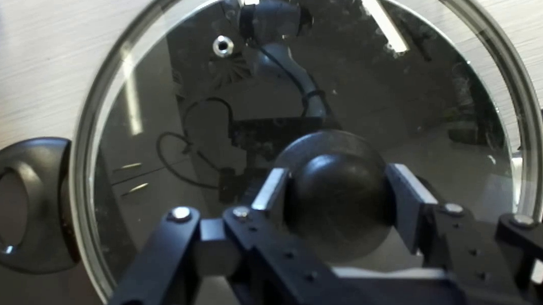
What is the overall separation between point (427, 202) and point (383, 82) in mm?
90

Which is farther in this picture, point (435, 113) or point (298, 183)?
point (435, 113)

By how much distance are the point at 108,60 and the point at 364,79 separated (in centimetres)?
14.0

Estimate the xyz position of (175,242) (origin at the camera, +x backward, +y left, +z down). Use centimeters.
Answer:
(-10.8, 2.8, 2.6)

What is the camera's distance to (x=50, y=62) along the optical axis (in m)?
0.322

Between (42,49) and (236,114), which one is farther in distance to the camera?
(42,49)

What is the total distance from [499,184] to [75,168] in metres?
0.237

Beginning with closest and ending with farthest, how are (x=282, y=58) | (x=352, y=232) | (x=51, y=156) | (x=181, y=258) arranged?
(x=181, y=258) → (x=352, y=232) → (x=282, y=58) → (x=51, y=156)

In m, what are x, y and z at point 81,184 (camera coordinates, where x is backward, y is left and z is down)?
(-0.209, 0.107, 0.018)

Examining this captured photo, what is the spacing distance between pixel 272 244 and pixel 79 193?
0.506ft

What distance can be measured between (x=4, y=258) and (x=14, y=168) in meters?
0.053

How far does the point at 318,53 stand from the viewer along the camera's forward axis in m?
0.199

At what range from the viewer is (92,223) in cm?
21.1

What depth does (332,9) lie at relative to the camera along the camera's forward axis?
7.79 inches

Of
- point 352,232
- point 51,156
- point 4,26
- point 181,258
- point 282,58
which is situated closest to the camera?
point 181,258

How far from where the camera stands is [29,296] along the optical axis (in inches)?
12.67

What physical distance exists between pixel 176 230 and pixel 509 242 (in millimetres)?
105

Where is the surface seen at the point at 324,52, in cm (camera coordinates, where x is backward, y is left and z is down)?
(-19.9, -2.8, -5.4)

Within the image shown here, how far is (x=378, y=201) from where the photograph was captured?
0.514ft

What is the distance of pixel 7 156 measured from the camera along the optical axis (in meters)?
0.219

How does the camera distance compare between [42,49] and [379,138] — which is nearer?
[379,138]

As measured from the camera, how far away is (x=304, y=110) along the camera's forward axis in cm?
20.1

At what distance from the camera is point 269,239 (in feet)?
0.337
